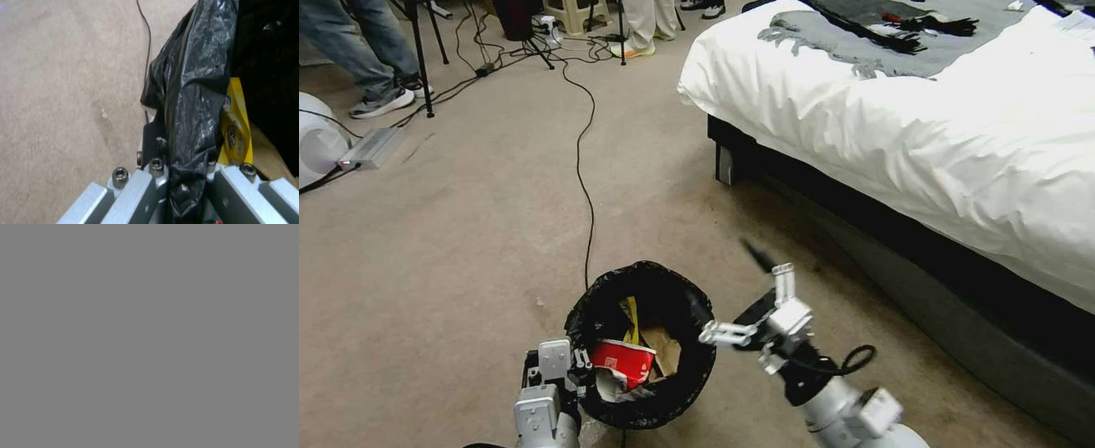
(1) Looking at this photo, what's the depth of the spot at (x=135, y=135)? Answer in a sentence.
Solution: The depth is 20.2 in.
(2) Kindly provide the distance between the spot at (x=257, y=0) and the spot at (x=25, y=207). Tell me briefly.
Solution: Best guess: 21.0 in.
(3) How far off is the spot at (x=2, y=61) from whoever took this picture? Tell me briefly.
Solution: Somewhere near 28.2 in.
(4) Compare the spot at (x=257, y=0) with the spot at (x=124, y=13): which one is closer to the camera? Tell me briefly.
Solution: Closer: the spot at (x=257, y=0)
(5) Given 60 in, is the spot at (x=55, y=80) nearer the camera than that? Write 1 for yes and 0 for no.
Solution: 1
